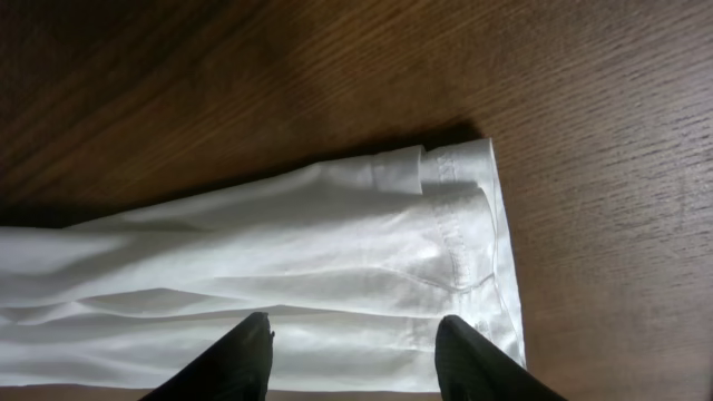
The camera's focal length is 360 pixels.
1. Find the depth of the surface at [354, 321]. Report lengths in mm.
196 mm.
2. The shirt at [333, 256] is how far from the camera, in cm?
16.6 cm.
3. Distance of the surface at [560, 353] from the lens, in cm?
18.9 cm.
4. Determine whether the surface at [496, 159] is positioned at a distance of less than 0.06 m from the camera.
No.
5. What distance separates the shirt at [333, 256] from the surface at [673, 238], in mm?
141 mm.
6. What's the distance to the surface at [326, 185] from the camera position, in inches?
6.3 in.
